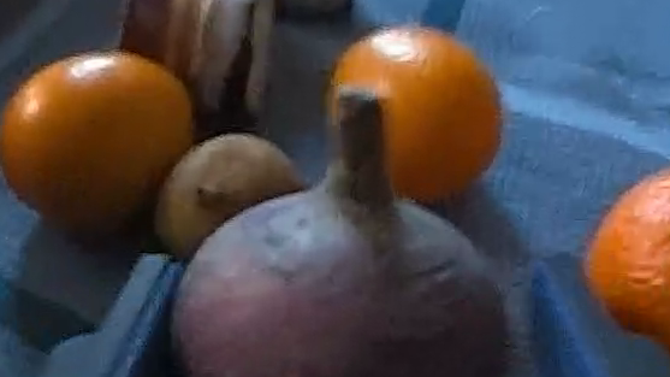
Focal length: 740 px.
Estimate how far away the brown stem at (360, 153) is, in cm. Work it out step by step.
True size ≈ 1.6 cm
Endpoints: (360, 89), (360, 207)
Size in the image = 207 - 89 = 118 px
Distance = focal length · true size / size in the image = 740 · 1.6 / 118 = 10.0 cm
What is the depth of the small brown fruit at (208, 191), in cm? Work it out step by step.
True size ≈ 2.7 cm
Endpoints: (155, 224), (278, 148)
Size in the image = √((278 - 155)² + (224 - 148)²) = 145 px
Distance = focal length · true size / size in the image = 740 · 2.7 / 145 = 13.8 cm
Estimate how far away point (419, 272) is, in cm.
9.3
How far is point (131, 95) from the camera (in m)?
0.136
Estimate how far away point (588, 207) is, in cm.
16.3
